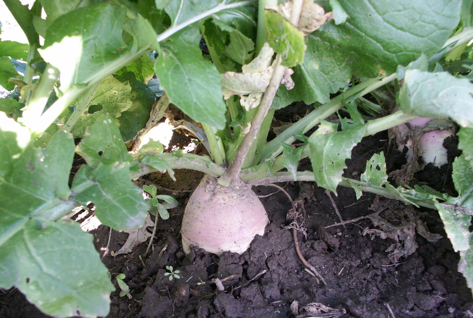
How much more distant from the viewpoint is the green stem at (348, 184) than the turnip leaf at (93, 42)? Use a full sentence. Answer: Relative to the camera, the green stem at (348, 184) is deeper than the turnip leaf at (93, 42) by 0.084 meters.
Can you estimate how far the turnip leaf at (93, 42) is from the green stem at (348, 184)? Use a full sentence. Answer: Between the green stem at (348, 184) and the turnip leaf at (93, 42), the distance is 0.286 meters.
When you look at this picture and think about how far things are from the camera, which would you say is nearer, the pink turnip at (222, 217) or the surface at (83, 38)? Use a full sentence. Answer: When the pink turnip at (222, 217) and the surface at (83, 38) are compared by distance to the camera, the closer is the surface at (83, 38).
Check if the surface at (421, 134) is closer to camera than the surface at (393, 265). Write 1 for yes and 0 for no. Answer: 0
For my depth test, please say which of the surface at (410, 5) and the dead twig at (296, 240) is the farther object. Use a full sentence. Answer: Checking the surface at (410, 5) against the dead twig at (296, 240), the farther from the camera turns out to be the dead twig at (296, 240).
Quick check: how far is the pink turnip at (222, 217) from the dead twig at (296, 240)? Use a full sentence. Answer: The dead twig at (296, 240) lies at a distance from the pink turnip at (222, 217) of about 0.094 meters.
